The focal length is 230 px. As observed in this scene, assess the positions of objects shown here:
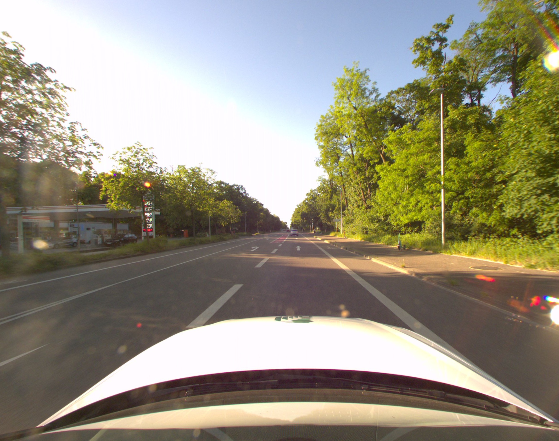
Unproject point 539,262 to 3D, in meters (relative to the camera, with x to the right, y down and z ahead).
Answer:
(8.00, 1.28, 6.70)

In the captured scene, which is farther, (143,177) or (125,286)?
(143,177)

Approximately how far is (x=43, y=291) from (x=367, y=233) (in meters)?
28.0

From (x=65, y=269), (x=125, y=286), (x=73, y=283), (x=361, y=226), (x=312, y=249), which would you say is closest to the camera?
(x=125, y=286)

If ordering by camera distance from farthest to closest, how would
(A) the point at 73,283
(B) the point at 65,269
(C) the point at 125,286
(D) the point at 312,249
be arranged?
(D) the point at 312,249 → (B) the point at 65,269 → (A) the point at 73,283 → (C) the point at 125,286

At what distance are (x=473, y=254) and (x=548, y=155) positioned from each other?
164 inches

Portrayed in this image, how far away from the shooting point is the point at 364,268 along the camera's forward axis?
29.1 feet

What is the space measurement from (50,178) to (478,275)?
17942mm

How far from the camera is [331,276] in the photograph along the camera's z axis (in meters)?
7.43

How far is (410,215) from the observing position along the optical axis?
50.3 feet

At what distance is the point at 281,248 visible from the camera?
18478 mm

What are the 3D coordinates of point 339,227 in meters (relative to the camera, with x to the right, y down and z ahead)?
(12.27, 1.37, 46.68)

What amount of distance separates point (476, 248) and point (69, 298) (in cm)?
1390

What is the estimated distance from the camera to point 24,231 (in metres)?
36.8

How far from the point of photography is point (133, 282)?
7175mm

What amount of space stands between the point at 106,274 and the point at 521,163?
619 inches

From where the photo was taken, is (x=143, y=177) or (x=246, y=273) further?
(x=143, y=177)

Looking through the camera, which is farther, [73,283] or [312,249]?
[312,249]

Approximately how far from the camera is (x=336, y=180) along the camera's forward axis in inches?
1758

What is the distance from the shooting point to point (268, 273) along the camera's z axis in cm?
813

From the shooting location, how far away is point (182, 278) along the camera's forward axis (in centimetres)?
765

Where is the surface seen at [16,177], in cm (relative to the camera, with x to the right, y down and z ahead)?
(-1094, -173, 1029)

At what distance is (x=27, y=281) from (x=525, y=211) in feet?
60.9
